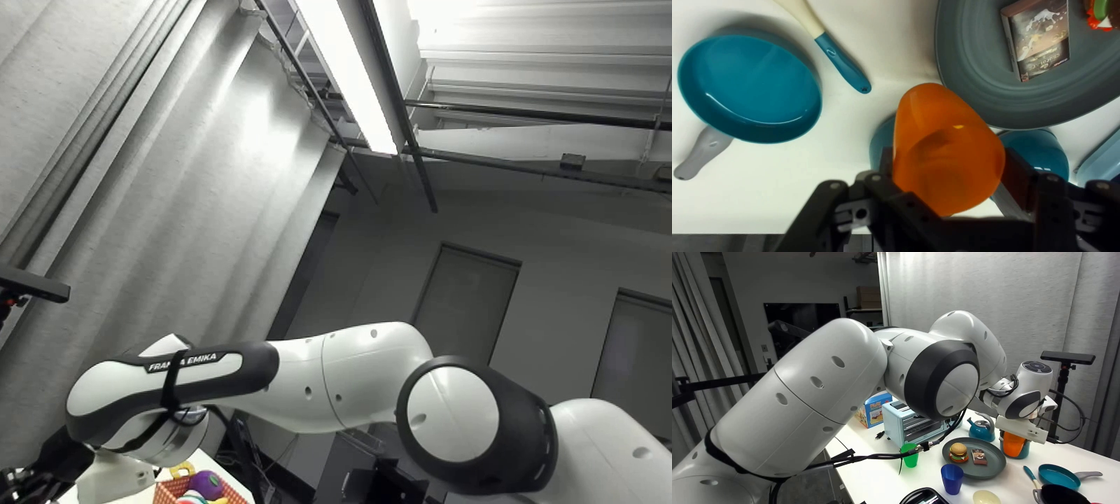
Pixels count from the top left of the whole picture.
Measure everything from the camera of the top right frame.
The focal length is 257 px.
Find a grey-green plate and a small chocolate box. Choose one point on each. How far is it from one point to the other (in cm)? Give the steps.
Grey-green plate: at (969, 83), depth ≈ 26.5 cm
Small chocolate box: at (1040, 42), depth ≈ 23.2 cm
Offset in the image plane ≈ 6.3 cm
Depth offset = 26.5 - 23.2 = 3.3 cm
Straight-line distance = √(offset in the image plane² + depth offset²) = √(6.3² + 3.3²) = 7.1 cm
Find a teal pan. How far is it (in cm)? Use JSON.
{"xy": [748, 83], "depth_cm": 24.1}
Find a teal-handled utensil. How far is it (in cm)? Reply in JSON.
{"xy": [843, 63], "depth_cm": 23.4}
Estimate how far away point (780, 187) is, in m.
0.348
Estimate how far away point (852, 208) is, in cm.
11.3
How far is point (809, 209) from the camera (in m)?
0.099
